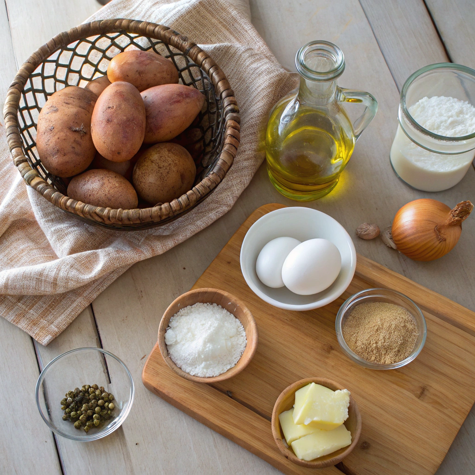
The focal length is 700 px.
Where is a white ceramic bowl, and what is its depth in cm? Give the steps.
Position in the image: (301, 232)
Endpoints: (240, 247), (356, 261)
Size in the image = √((356 − 240)² + (261 − 247)²) = 117 px
Physical size ≈ 11.6 cm
Distance from the camera = focal length × physical size ÷ size in the image = 700 × 11.6 ÷ 117 = 69.4 cm
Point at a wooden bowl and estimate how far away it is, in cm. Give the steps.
Position in the image: (225, 304)
Endpoints: (163, 314), (257, 343)
Size in the image = √((257 − 163)² + (343 − 314)²) = 98 px
Physical size ≈ 9.5 cm
Distance from the camera = focal length × physical size ÷ size in the image = 700 × 9.5 ÷ 98 = 67.9 cm
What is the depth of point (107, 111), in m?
0.668
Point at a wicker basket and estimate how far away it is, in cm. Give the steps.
Position in the image: (91, 64)
Endpoints: (9, 89), (237, 133)
Size in the image = √((237 − 9)² + (133 − 89)²) = 232 px
Physical size ≈ 24.0 cm
Distance from the camera = focal length × physical size ÷ size in the image = 700 × 24.0 ÷ 232 = 72.4 cm
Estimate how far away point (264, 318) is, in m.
0.713
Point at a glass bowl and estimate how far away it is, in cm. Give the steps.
Position in the image: (78, 376)
Endpoints: (36, 404), (131, 375)
Size in the image = √((131 − 36)² + (404 − 375)²) = 99 px
Physical size ≈ 9.9 cm
Distance from the camera = focal length × physical size ÷ size in the image = 700 × 9.9 ÷ 99 = 70.0 cm
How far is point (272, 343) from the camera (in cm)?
70.5
